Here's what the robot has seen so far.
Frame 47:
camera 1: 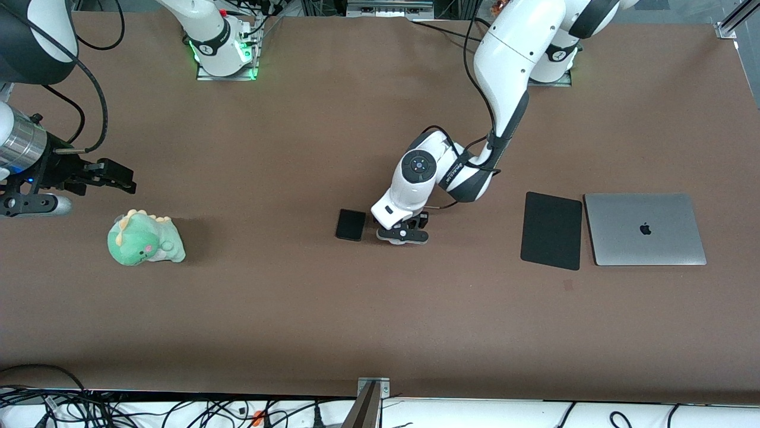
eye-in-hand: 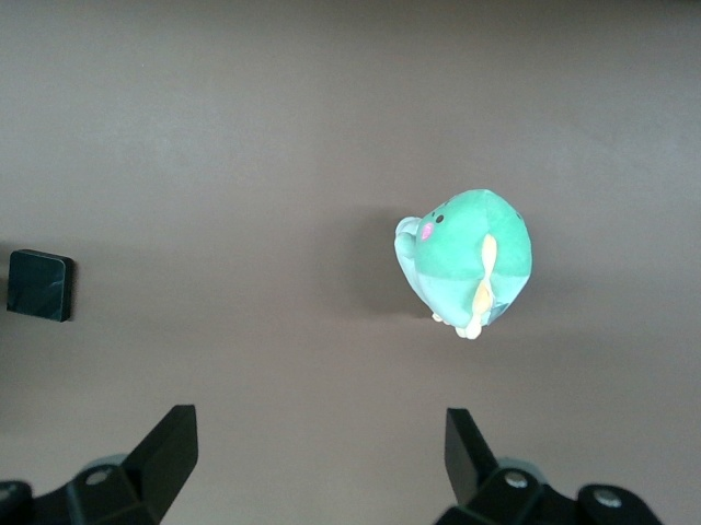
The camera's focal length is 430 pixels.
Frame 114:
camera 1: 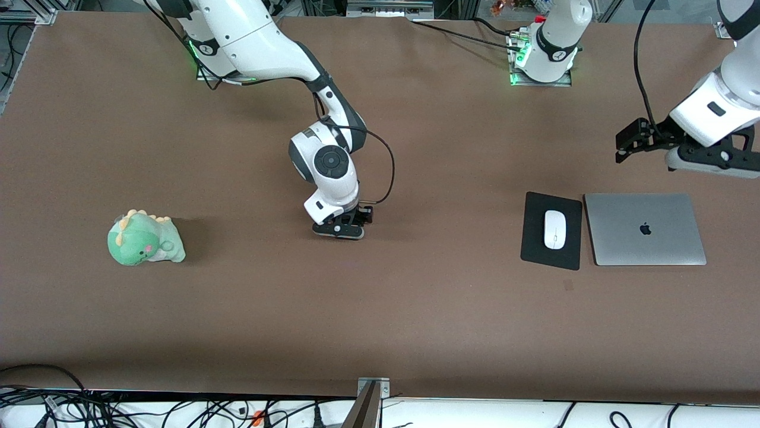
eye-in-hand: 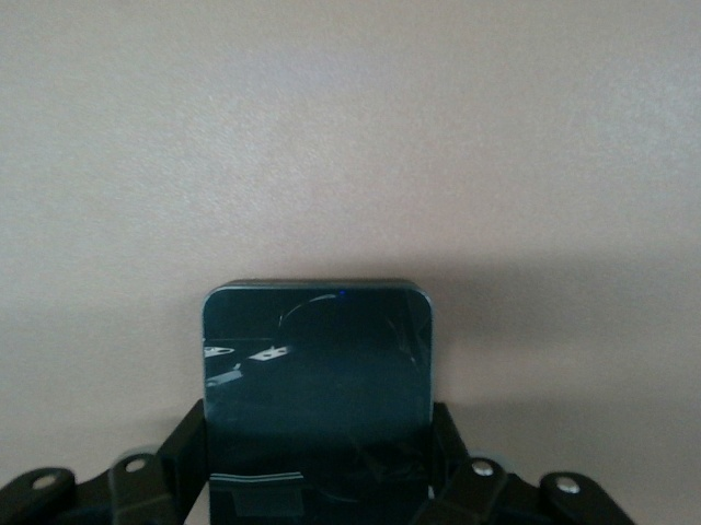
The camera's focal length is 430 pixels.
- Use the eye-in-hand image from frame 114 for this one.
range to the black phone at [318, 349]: 13.0 centimeters
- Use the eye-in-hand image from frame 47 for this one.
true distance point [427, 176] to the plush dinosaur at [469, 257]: 19.4 centimeters
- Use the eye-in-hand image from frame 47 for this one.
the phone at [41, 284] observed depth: 53.8 centimeters
